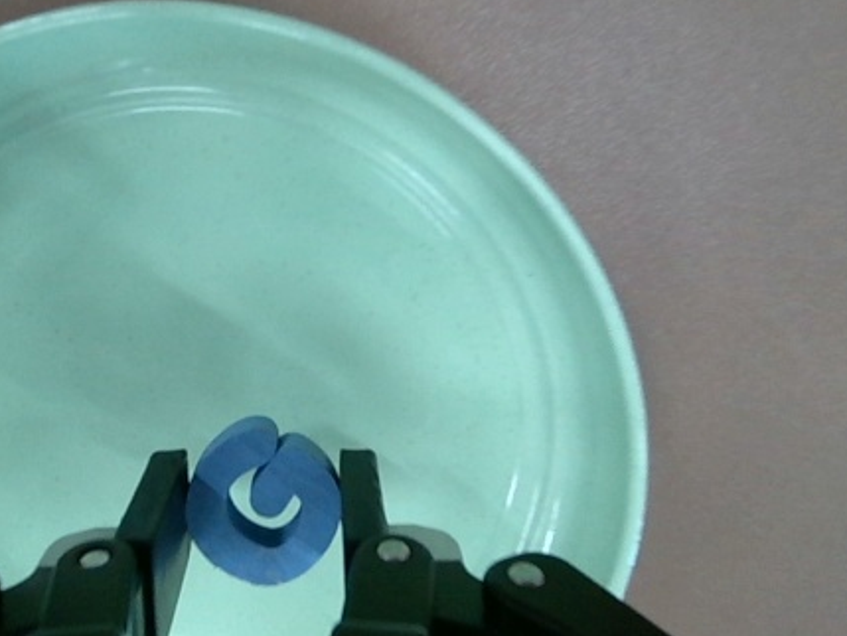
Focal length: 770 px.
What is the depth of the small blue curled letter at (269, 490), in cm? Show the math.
Real span ≈ 2.9 cm
Opposite edges: (227, 573), (299, 435)
Span in pixels = √((299 - 227)² + (573 - 435)²) = 156 px
Depth = focal length × real span / span in pixels = 770 × 2.9 / 156 = 14.3 cm
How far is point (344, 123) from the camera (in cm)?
16.3
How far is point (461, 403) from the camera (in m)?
0.18
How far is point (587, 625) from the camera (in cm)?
9.7
